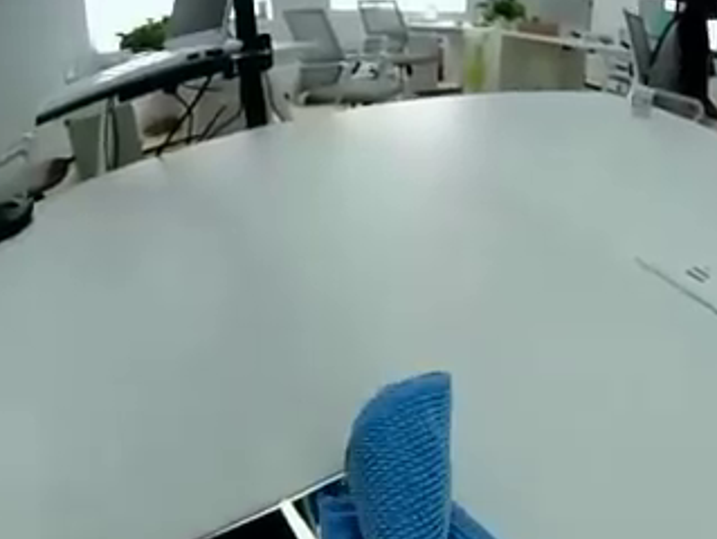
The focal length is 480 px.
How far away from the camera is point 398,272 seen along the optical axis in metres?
0.26

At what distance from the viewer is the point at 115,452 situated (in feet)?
0.54

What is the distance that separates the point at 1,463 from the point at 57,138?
3571 mm

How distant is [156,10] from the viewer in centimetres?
345.3

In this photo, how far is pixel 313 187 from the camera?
37.9cm

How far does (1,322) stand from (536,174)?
437 millimetres

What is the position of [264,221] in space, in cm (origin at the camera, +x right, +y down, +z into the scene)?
(-6.7, -3.5, 33.2)

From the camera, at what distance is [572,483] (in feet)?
0.46

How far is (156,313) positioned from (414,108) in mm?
481

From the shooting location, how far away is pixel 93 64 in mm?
2142

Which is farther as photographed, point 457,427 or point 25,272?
point 25,272

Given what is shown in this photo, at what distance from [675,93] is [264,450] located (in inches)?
85.09

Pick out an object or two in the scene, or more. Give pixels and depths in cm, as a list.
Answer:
- desk (540, 317): 22.0 cm
- cloth (401, 497): 10.0 cm

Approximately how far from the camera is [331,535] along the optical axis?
0.387ft

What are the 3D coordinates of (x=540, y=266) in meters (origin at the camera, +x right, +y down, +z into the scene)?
(0.104, -0.004, 0.260)

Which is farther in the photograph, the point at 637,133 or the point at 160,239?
the point at 637,133

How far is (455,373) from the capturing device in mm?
191

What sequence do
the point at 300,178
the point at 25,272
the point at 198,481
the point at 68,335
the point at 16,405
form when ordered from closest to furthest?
the point at 198,481 → the point at 16,405 → the point at 68,335 → the point at 25,272 → the point at 300,178
